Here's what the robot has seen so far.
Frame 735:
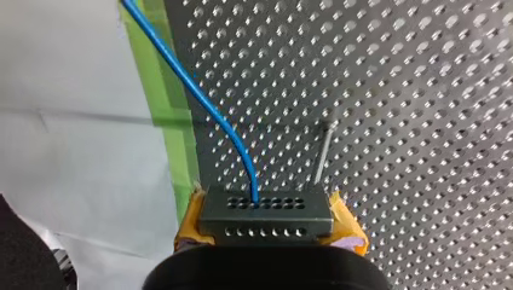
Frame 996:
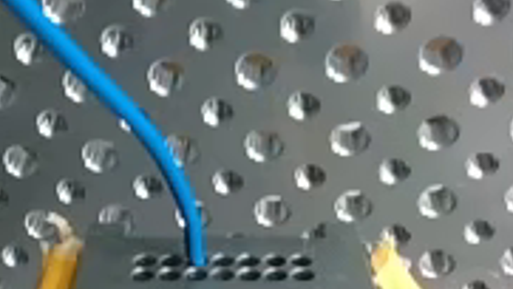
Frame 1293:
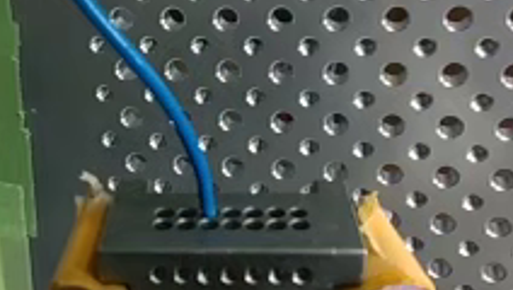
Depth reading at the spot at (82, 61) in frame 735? Around 0.417 metres.
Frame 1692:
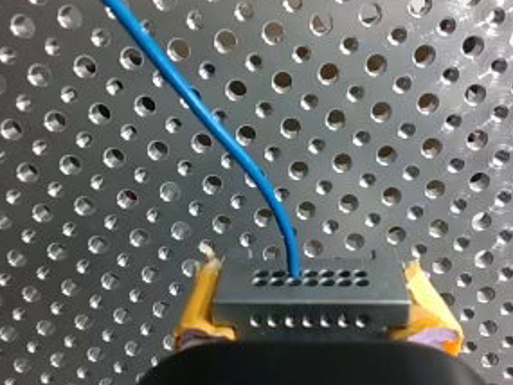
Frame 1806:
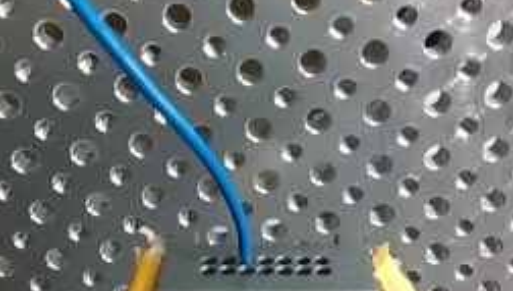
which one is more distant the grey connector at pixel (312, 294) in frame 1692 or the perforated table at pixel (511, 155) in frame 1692 The farther one is the perforated table.
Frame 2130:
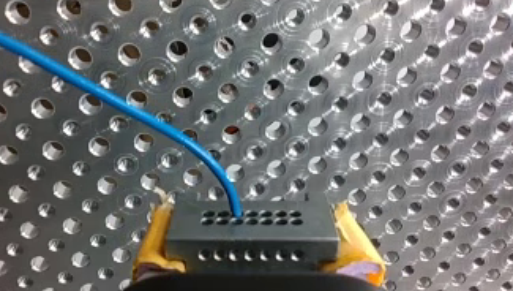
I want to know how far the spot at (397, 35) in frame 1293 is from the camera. Looks like 0.255 metres.
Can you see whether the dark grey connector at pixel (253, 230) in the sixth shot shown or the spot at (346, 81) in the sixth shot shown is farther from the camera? It would be the spot at (346, 81) in the sixth shot shown.
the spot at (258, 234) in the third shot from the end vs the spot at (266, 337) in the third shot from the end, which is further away The spot at (258, 234) in the third shot from the end sits farther back.
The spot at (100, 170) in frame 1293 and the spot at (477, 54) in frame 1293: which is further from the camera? The spot at (100, 170) in frame 1293 is further away.
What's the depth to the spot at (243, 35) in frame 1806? That's 0.195 metres.
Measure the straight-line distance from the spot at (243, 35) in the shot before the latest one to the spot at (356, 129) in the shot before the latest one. roughly 0.050 metres
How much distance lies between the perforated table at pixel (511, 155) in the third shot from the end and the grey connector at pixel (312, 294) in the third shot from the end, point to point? That's roughly 0.164 metres.
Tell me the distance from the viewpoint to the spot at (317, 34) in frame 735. 0.326 metres from the camera.
